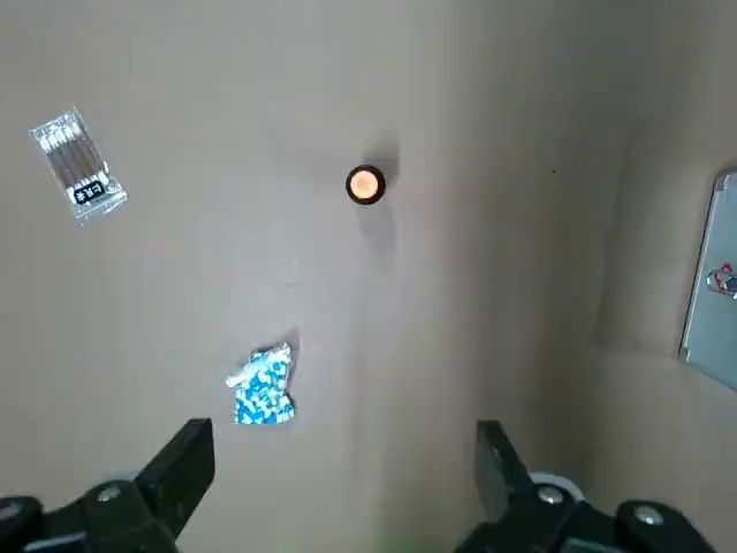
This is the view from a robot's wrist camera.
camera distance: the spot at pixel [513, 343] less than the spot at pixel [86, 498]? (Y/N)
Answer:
N.
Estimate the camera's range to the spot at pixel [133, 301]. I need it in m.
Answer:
0.615 m.
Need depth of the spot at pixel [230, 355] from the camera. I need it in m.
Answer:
0.626 m.
